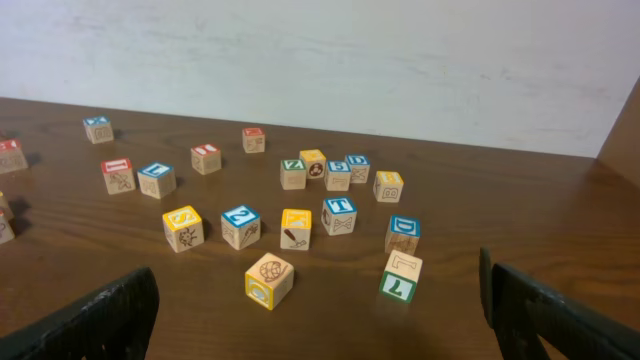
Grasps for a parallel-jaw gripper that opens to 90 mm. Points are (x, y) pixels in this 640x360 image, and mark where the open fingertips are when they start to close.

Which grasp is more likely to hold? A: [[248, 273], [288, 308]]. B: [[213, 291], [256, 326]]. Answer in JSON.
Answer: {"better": "A", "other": "misses"}

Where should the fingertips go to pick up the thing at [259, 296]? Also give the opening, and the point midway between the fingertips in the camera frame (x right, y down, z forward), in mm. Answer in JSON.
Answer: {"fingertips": [[238, 268], [306, 309]], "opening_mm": 75, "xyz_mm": [-41, 96, 283]}

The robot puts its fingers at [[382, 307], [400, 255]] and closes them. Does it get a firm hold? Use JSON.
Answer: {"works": true}

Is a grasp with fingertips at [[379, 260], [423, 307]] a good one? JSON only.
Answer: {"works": true}

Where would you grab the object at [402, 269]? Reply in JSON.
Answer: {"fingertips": [[372, 271], [426, 292]]}

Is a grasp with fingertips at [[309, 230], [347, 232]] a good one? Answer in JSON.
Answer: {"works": false, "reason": "finger_hits_object"}

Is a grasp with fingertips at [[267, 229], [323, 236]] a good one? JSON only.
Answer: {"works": true}

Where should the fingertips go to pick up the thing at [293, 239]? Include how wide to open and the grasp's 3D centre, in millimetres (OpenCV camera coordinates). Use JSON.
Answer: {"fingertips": [[271, 233], [318, 236]], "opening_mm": 50, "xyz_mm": [-23, 60, 344]}

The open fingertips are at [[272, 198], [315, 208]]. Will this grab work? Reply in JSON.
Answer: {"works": false, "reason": "misses"}

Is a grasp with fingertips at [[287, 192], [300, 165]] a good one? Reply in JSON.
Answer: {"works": false, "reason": "blocked"}

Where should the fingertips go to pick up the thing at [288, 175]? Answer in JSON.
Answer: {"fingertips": [[270, 171], [319, 184]]}

